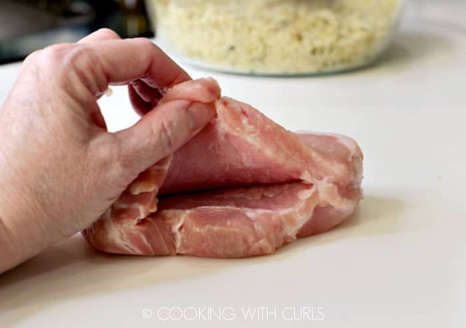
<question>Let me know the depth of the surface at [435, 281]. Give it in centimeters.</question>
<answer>43.6 centimeters.</answer>
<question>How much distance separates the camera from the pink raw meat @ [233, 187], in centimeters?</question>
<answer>48.9 centimeters.</answer>
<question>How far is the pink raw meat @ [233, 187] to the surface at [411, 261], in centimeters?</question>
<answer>9.5 centimeters.</answer>
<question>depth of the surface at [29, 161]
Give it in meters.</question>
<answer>0.429 meters.</answer>
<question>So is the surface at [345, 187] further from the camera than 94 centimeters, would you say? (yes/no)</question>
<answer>No.</answer>
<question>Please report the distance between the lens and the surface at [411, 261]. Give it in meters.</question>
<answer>0.451 meters.</answer>
